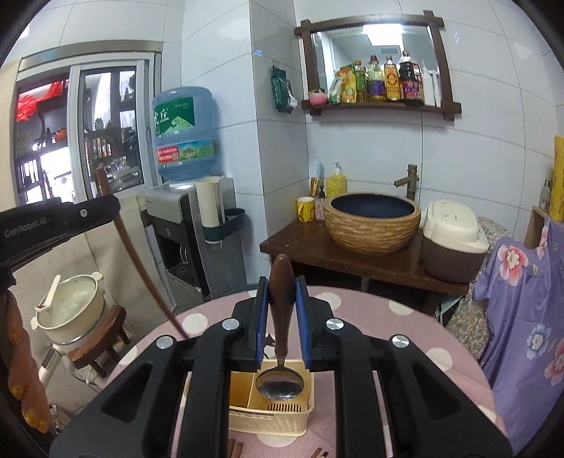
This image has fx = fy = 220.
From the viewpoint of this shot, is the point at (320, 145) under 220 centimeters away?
Yes.
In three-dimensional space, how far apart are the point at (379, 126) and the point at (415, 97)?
25 centimeters.
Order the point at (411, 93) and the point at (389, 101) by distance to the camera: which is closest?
The point at (411, 93).
